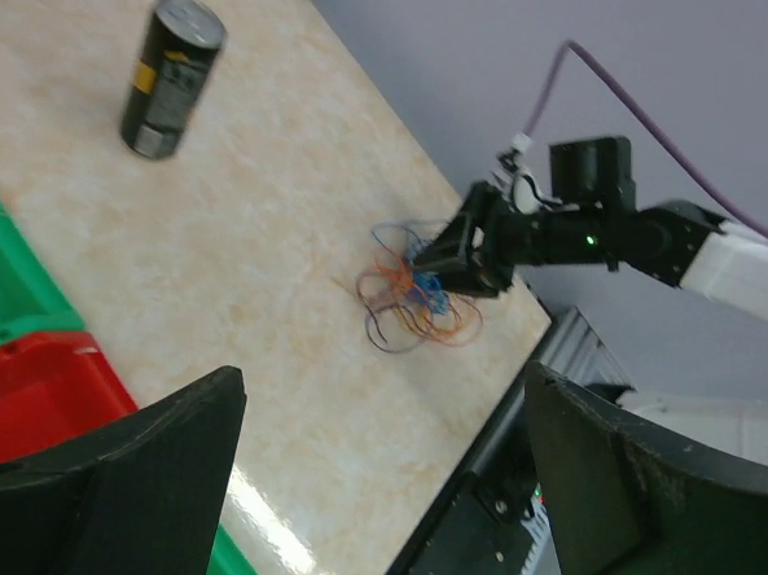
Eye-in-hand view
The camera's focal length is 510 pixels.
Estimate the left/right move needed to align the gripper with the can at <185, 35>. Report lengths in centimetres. left 15.2 cm
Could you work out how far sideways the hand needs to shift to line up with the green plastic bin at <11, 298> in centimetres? left 26.6 cm
